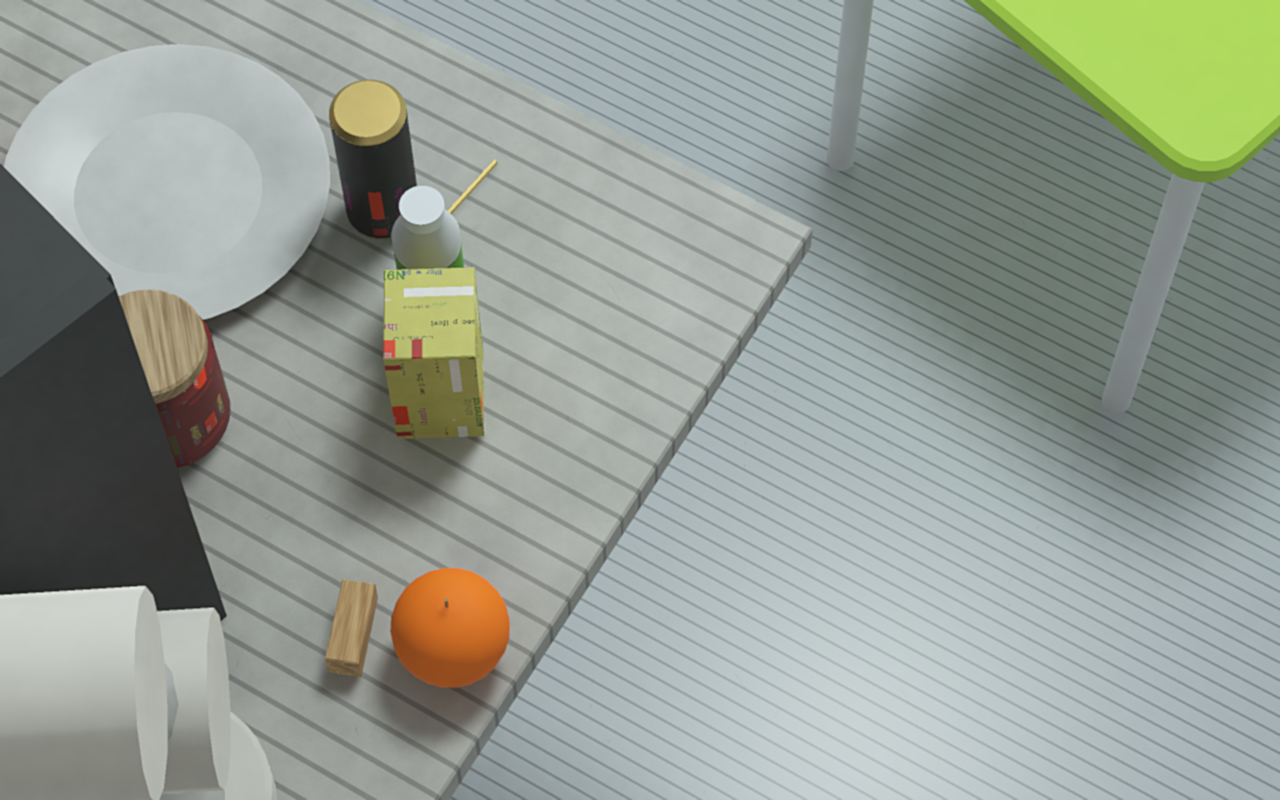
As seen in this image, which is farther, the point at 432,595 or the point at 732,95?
the point at 732,95

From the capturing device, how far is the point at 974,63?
294.4cm

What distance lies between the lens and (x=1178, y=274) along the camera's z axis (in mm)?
2829

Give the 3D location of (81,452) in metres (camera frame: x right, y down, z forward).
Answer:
(-0.315, 0.030, 1.597)

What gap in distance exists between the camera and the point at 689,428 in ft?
6.52

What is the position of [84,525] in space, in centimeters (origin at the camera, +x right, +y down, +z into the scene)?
(-32.6, 7.4, 166.0)

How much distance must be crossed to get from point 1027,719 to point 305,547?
926mm

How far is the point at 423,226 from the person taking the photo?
6.214 feet

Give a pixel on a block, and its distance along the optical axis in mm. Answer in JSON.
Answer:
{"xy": [351, 628], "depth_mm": 1870}

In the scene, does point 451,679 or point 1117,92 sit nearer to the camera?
point 451,679

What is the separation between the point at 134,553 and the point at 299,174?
1.337 ft

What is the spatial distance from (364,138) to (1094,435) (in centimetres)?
106.3

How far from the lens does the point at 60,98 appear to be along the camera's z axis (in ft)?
6.79

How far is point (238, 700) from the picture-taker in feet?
6.15

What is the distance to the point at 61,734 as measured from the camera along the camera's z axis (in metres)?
1.35

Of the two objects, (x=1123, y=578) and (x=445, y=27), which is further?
(x=445, y=27)

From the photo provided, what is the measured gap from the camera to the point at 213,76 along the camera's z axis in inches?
81.96

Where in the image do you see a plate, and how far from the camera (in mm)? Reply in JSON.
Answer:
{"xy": [179, 171], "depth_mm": 2055}

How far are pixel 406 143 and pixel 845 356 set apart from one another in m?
0.93
